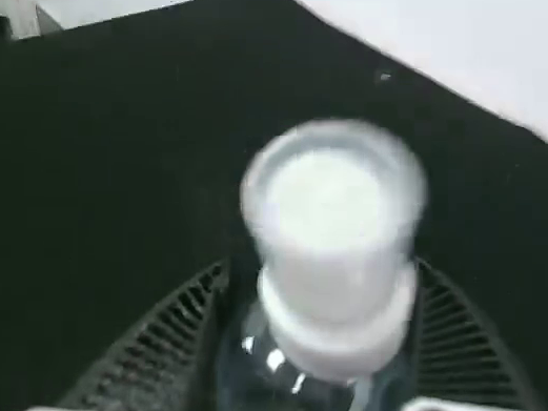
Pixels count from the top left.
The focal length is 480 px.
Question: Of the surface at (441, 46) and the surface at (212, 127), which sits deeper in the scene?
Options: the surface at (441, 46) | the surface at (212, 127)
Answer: the surface at (441, 46)

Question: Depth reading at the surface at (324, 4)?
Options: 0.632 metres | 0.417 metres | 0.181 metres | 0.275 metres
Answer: 0.417 metres

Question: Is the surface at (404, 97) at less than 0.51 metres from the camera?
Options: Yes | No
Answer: Yes

